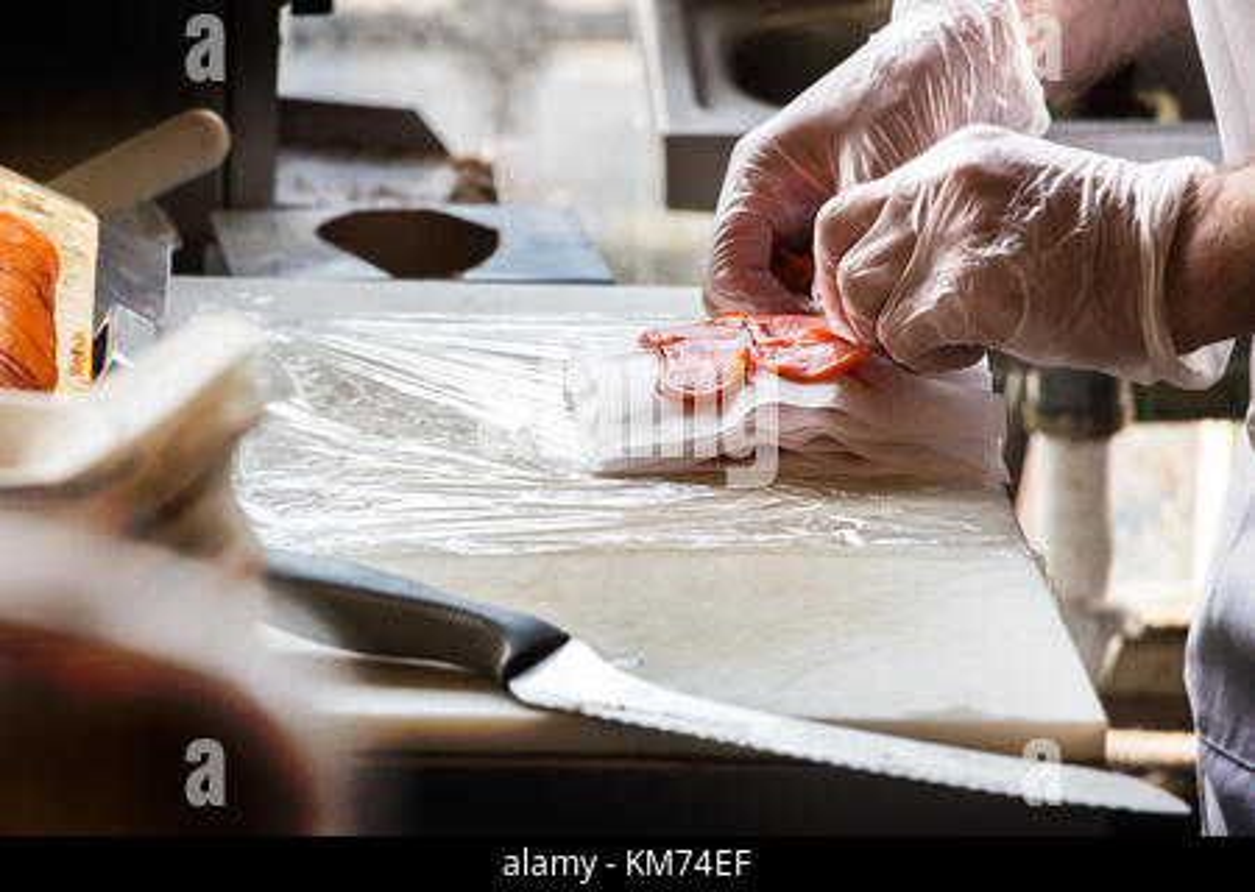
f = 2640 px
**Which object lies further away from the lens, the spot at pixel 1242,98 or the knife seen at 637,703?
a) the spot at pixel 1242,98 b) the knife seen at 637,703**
a

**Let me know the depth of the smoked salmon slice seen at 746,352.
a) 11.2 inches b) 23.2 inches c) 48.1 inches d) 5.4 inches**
c

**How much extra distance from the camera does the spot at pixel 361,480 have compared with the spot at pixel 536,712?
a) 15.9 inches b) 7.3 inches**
b

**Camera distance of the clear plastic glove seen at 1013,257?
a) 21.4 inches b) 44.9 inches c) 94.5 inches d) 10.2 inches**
b

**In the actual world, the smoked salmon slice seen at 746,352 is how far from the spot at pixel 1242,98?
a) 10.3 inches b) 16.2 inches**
a

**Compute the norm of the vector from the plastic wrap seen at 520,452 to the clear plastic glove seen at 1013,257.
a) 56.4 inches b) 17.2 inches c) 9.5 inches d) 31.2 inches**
c

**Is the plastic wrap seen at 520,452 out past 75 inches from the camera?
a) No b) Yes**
a

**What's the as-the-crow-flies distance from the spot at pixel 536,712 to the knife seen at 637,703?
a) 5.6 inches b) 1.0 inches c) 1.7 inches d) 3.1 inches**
c

